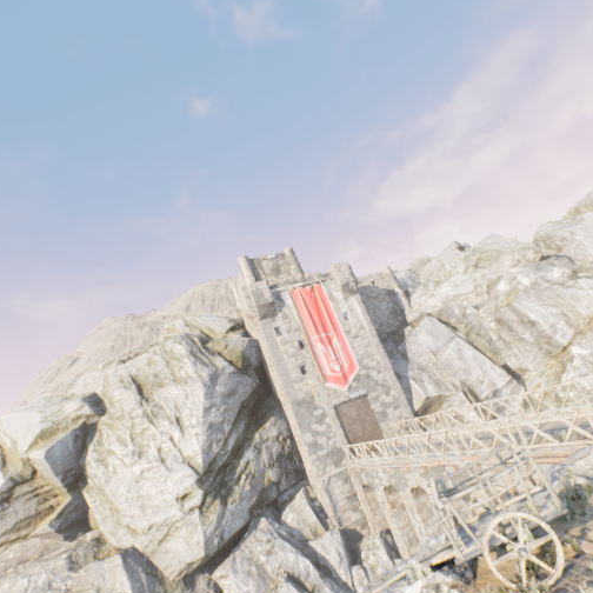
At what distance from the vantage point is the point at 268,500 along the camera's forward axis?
80.5ft

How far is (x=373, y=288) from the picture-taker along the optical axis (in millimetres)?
36409

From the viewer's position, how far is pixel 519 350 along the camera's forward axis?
2925 centimetres

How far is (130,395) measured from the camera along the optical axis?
25.9 metres

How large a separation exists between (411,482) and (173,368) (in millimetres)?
17087

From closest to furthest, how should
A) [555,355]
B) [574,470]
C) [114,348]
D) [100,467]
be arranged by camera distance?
[574,470]
[100,467]
[555,355]
[114,348]

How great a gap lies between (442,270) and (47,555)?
37105 millimetres

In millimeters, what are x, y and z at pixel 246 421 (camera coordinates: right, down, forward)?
(-3479, 8899, 26371)

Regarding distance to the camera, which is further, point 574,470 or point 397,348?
point 397,348

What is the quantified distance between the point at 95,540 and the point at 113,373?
1052 centimetres

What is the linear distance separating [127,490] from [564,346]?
30.7 metres

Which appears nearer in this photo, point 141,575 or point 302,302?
point 141,575

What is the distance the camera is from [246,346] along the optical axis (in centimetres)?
2942

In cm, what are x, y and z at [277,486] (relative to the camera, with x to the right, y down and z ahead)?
(-127, 1284, 2496)

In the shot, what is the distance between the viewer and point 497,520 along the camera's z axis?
6.14 metres

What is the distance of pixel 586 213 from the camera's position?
1181 inches

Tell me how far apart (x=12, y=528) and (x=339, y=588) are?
20.0 meters

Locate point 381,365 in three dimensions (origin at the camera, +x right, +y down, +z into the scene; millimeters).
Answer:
(6882, 5622, 29793)

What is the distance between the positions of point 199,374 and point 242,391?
3331 millimetres

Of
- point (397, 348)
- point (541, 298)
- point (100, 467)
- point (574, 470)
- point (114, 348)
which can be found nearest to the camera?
point (574, 470)

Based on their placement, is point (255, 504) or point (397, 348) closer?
point (255, 504)

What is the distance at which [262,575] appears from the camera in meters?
20.8

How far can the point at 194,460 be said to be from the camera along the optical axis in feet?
74.8
